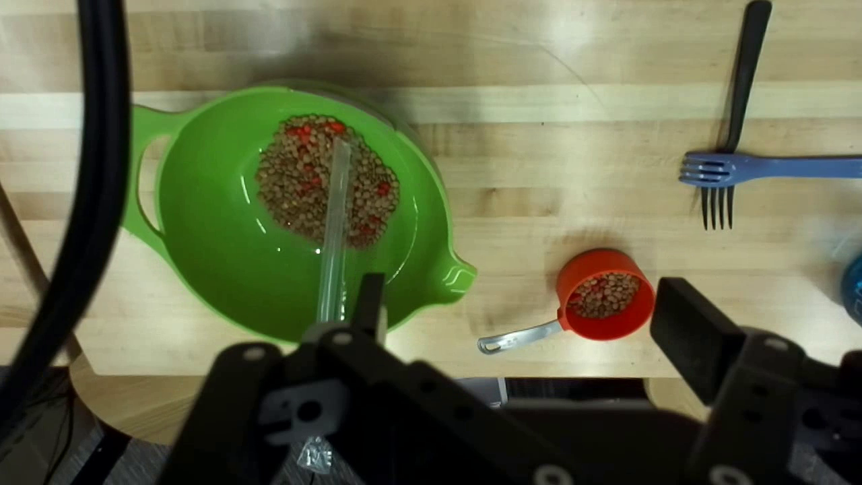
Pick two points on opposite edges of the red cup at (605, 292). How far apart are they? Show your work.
Physical span ≈ 8.1 cm
Edges: (603, 248), (608, 339)
Span in pixels = √((608 − 603)² + (339 − 248)²) = 91 px
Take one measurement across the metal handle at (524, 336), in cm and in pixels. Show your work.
Physical span ≈ 7.4 cm
Edges: (479, 348), (562, 327)
Span in pixels = √((562 − 479)² + (348 − 327)²) = 86 px
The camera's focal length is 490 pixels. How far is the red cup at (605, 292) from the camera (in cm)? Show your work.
Distance = focal length × physical span / span in pixels = 490 × 8.1 / 91 = 43.6 cm
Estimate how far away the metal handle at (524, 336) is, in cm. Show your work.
Distance = focal length × physical span / span in pixels = 490 × 7.4 / 86 = 42.2 cm
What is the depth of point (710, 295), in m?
0.436
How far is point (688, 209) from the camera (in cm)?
39.2
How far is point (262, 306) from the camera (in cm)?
36.4
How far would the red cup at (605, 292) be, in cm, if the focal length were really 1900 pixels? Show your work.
Distance = focal length × physical span / span in pixels = 1900 × 8.1 / 91 = 169.1 cm
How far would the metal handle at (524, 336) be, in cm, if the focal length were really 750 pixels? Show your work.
Distance = focal length × physical span / span in pixels = 750 × 7.4 / 86 = 64.5 cm
